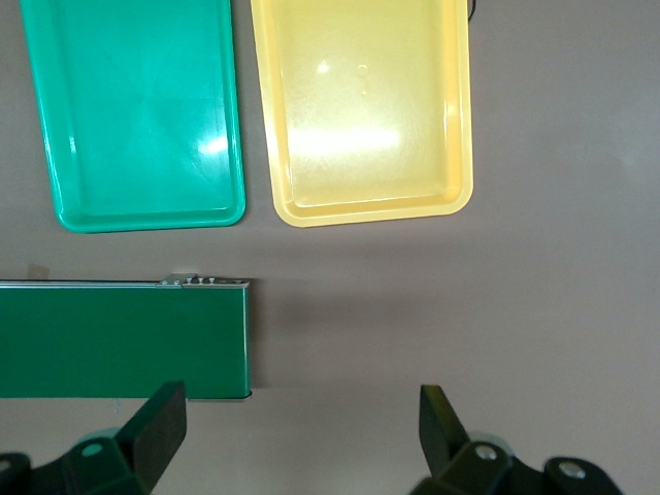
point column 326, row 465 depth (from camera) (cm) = 61.7
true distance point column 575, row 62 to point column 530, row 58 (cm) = 6.2
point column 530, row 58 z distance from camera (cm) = 52.6
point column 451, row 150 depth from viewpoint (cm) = 53.7
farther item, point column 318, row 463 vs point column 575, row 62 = point column 318, row 463
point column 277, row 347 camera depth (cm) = 58.5
